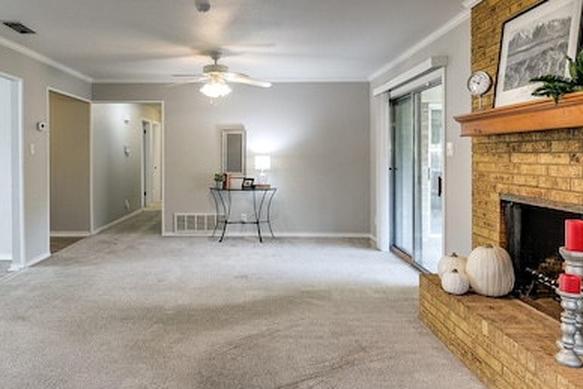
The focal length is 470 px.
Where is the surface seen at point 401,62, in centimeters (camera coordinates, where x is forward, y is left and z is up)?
(571, -127, 156)

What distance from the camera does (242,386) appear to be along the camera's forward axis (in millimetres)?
2574

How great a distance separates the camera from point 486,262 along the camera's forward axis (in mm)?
3142

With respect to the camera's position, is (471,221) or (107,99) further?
(107,99)

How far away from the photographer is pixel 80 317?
3.50 meters

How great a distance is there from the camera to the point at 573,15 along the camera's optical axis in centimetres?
261

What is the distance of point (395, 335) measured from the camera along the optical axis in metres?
3.39

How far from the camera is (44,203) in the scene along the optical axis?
5458mm

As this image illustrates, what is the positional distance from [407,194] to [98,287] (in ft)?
12.2

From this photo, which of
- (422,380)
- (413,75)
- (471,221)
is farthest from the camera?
(413,75)

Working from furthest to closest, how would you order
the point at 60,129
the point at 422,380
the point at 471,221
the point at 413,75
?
1. the point at 60,129
2. the point at 413,75
3. the point at 471,221
4. the point at 422,380

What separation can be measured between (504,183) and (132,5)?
295cm

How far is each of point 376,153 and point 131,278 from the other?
3.75 m

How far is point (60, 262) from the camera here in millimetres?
5256

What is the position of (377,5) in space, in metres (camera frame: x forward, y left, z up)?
(3.73, -0.65, 1.48)

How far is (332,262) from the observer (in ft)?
18.5

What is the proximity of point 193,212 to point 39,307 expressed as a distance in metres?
3.62

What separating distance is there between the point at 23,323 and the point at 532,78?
3.67 meters

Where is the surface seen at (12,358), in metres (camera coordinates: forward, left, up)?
(2.76, 1.71, -1.01)

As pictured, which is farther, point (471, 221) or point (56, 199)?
point (56, 199)

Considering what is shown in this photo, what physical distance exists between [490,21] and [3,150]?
17.1 feet

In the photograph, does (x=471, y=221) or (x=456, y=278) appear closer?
(x=456, y=278)

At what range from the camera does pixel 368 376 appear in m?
2.77
